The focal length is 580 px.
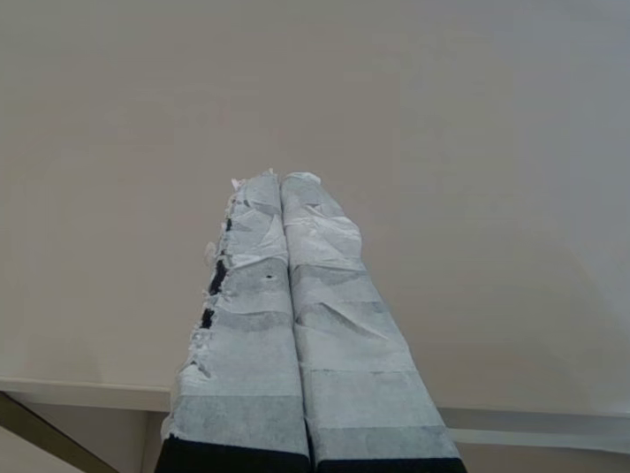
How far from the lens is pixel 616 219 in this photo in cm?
27.5

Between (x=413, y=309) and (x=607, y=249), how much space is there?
0.300ft

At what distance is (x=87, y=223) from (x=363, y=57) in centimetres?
17.0

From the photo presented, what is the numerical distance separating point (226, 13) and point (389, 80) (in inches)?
3.99

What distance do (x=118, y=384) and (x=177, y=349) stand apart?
0.026 meters

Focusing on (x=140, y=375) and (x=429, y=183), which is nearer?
(x=140, y=375)

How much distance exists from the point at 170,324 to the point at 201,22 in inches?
7.12

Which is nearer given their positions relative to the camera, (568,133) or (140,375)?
(140,375)

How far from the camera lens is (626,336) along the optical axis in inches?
9.72

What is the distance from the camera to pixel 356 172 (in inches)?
10.87

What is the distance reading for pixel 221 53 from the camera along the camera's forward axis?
308mm

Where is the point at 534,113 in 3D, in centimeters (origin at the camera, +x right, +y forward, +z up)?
(10.8, 30.4, 6.2)

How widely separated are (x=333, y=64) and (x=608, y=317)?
0.576ft

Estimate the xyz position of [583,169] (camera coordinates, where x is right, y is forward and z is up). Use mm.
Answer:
(124, 288, 32)

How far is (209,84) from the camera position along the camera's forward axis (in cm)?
29.6

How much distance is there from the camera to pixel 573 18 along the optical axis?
342 mm

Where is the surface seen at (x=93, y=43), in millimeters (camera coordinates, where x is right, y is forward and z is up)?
(-123, 304, 108)

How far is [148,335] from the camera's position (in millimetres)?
226

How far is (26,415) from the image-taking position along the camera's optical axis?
231 mm

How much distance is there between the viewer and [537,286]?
255 millimetres

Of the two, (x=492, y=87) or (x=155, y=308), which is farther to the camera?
(x=492, y=87)
